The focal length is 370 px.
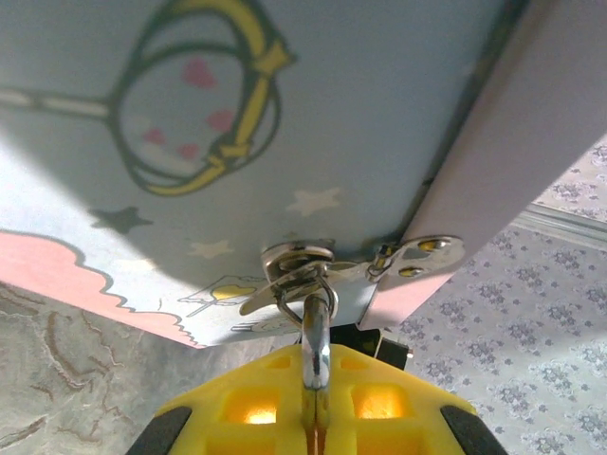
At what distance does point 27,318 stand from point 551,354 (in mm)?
787

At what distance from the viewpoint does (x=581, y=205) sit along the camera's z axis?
712 millimetres

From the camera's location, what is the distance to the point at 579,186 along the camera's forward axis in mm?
672

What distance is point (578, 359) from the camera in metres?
0.662

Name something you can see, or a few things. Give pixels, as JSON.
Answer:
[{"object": "small silver hasp", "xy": [303, 270]}]

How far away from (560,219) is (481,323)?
0.904ft

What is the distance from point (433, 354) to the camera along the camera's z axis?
2.223ft

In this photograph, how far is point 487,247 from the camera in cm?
75.8

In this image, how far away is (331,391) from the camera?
67mm

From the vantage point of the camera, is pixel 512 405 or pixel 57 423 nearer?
pixel 57 423

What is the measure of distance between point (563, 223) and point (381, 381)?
84.4 cm

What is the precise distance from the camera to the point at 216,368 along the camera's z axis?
14.16 inches

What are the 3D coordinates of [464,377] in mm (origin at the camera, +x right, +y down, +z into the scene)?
(279, 267, 659)

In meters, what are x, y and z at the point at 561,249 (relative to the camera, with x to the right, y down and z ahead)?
(0.515, 0.044, 0.748)

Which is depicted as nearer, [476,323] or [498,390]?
[498,390]

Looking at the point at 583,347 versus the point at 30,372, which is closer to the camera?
the point at 30,372

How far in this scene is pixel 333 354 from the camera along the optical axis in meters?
0.083
